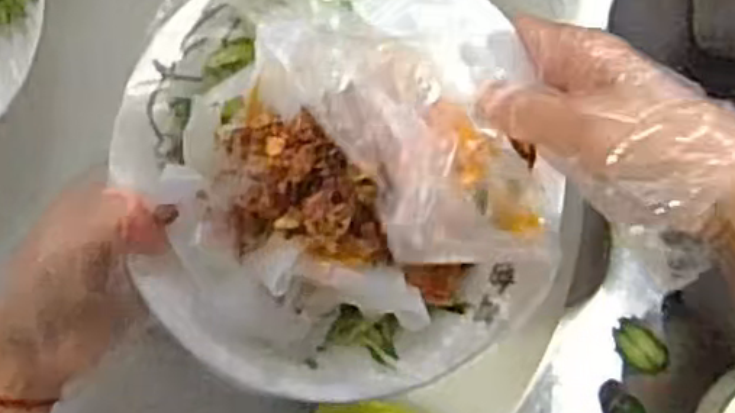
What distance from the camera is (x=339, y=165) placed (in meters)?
0.346

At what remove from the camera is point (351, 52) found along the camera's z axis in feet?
1.109

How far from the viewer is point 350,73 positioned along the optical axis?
33.7 cm

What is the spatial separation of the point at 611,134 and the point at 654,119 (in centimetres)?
1.8

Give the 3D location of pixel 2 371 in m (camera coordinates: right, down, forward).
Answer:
(-0.151, 0.068, 0.390)

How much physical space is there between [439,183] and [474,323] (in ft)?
0.380

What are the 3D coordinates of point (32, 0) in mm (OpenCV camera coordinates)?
(-168, -103, 470)

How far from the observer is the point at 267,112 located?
14.09 inches

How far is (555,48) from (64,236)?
214 mm

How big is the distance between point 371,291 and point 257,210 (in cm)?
5.6

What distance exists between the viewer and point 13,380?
0.392 m

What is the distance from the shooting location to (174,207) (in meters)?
0.385

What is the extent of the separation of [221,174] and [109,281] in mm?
67

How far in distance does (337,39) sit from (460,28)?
0.079 meters

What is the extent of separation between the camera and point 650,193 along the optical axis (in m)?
0.366

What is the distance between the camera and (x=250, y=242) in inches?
14.92

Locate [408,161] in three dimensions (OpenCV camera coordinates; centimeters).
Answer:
(1.4, -1.5, 32.5)

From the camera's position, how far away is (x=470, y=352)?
0.419 m
